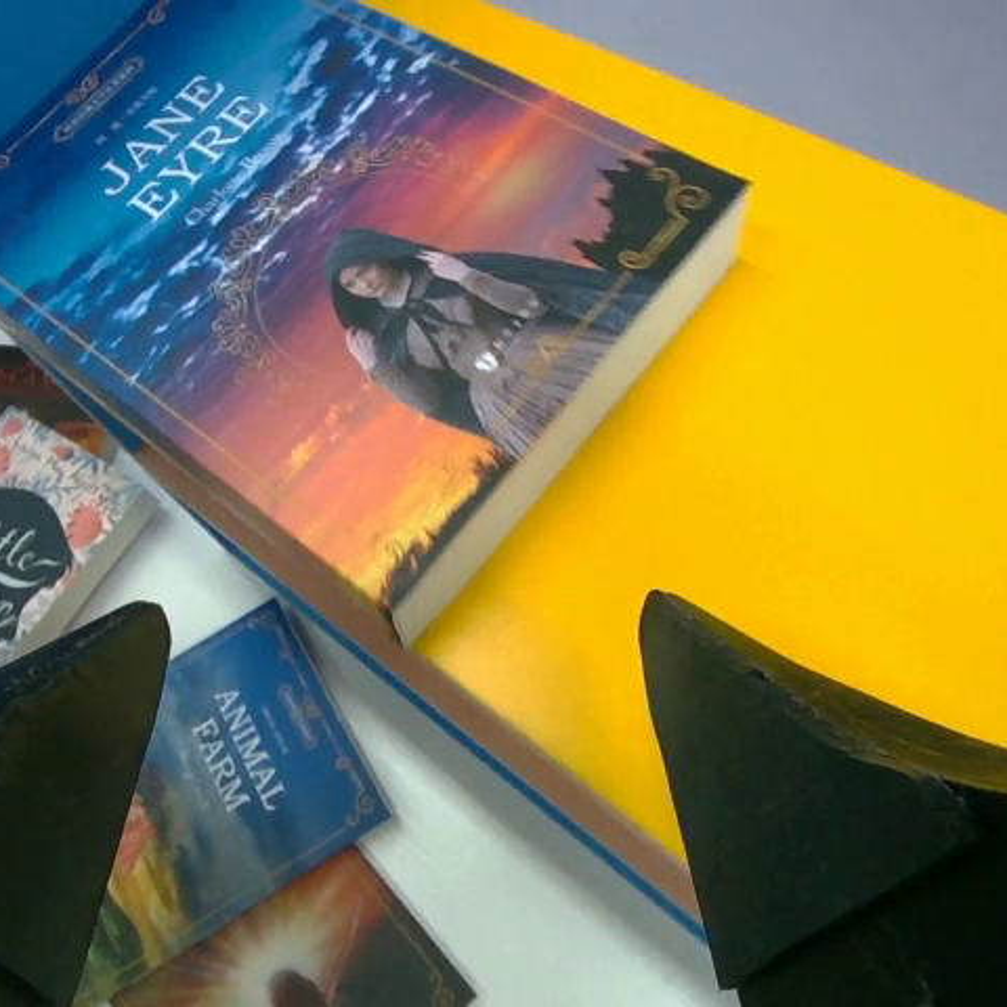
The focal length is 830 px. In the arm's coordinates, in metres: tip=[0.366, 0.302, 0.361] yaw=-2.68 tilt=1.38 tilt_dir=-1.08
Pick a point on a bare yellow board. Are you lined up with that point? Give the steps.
Bare yellow board: at (852, 462)
Going straight down, the gripper lands at: (505, 843)
Gap right in the image ≈ 0.105 m
Gap up in the image ≈ 0.055 m
Image right, in the arm's axes = (cos(yaw), sin(yaw)) = (cos(-2.68), sin(-2.68)) = (-0.895, -0.445)
Image up, in the arm's axes = (-sin(yaw), cos(yaw)) = (0.445, -0.895)
Move = gap right * image right + gap up * image up = 0.105 * (-0.895, -0.445) + 0.055 * (0.445, -0.895) = (-0.070, -0.096) m
Target = tip + move = (0.366, 0.302) + (-0.070, -0.096) = (0.296, 0.206) m
Length of the move = sqrt((-0.070)^2 + (-0.096)^2) = 0.119 m
Lined up (within 0.02 m)? 0.119 >= 0.02, so no
